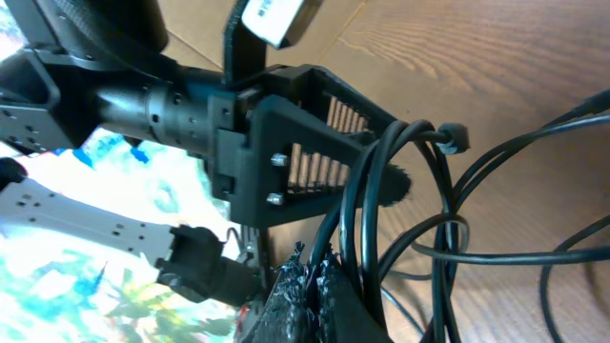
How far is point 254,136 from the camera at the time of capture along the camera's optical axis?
0.134 meters

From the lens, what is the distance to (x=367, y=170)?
0.104 meters

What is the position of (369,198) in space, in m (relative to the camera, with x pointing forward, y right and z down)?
(0.096, 0.021, 0.009)

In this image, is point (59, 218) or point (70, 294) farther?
point (70, 294)

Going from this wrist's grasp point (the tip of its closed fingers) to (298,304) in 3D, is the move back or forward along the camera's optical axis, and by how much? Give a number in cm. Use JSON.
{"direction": "back", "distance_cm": 2.6}

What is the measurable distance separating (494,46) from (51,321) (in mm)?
1609

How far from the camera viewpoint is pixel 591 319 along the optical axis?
18.6 centimetres

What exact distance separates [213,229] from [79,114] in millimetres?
973

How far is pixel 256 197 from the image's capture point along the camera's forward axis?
0.473ft

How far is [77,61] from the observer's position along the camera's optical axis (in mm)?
164

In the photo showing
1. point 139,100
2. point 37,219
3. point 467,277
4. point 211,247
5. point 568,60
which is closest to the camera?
point 139,100

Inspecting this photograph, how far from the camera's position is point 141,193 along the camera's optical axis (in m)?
1.005

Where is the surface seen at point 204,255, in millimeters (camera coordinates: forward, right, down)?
(427, -135, 119)

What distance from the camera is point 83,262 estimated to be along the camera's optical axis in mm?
1084

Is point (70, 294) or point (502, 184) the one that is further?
point (70, 294)

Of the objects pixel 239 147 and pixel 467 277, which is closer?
pixel 239 147

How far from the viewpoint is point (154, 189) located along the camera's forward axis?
1.008 metres

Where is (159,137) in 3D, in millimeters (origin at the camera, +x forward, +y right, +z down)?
(186, -86, -20)

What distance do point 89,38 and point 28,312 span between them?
4.808 feet

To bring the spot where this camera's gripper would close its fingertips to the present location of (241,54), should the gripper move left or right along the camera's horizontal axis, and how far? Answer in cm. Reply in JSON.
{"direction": "left", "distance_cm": 3.1}

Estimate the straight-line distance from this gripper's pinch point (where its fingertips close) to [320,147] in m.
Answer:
0.064

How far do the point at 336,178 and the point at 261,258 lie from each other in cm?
39.8

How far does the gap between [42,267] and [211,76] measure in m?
1.283

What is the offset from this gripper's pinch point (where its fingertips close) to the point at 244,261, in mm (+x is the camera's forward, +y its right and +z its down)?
(440, -100, 123)

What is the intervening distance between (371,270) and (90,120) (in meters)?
0.197

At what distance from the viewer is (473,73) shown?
0.371 m

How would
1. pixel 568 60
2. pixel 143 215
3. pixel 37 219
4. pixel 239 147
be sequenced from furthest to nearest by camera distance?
1. pixel 143 215
2. pixel 37 219
3. pixel 568 60
4. pixel 239 147
